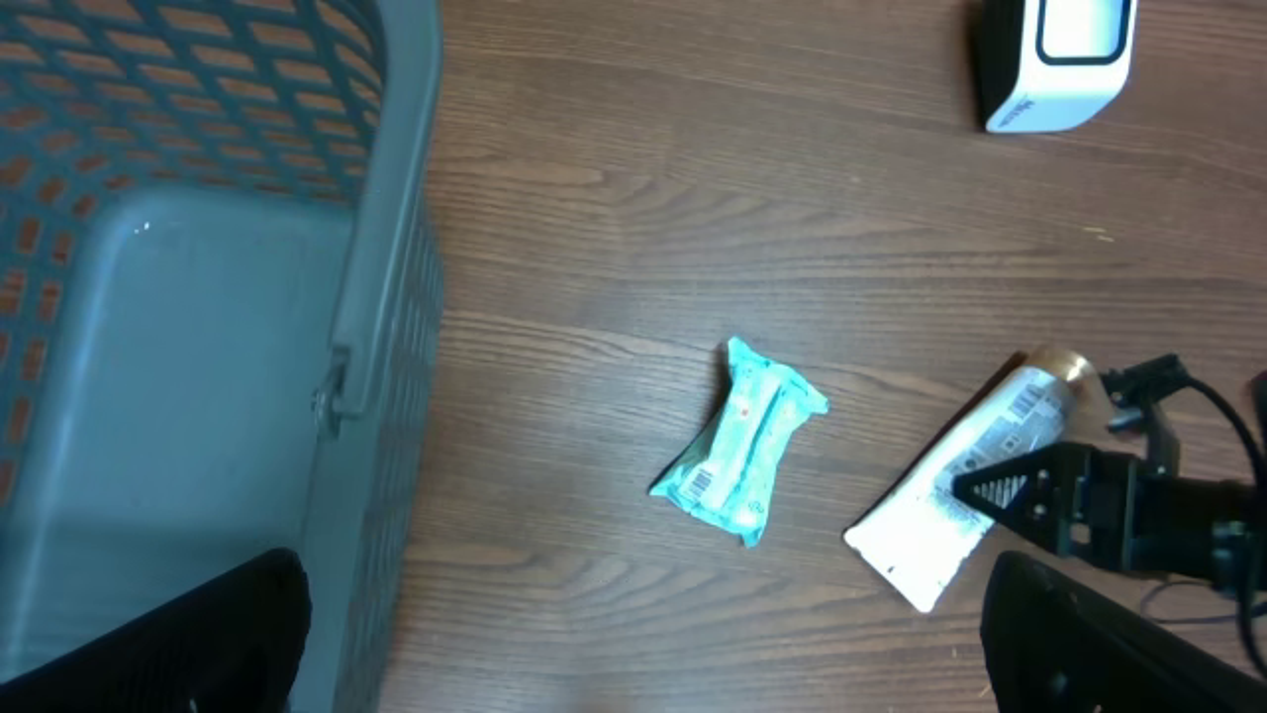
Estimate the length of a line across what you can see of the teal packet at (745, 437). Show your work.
True span: about 12.3 cm
Endpoints: (702, 520), (784, 364)
Apparent span = sqrt((784 - 702)^2 + (520 - 364)^2) = 176 px
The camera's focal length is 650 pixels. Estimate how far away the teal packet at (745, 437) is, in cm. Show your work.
Distance from the camera = focal length * true span / apparent span = 650 * 12.3 / 176 = 45.4 cm
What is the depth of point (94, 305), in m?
0.434
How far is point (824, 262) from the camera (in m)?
0.500
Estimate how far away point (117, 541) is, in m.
0.420
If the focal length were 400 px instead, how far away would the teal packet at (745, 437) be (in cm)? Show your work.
Distance from the camera = focal length * true span / apparent span = 400 * 12.3 / 176 = 28.0 cm
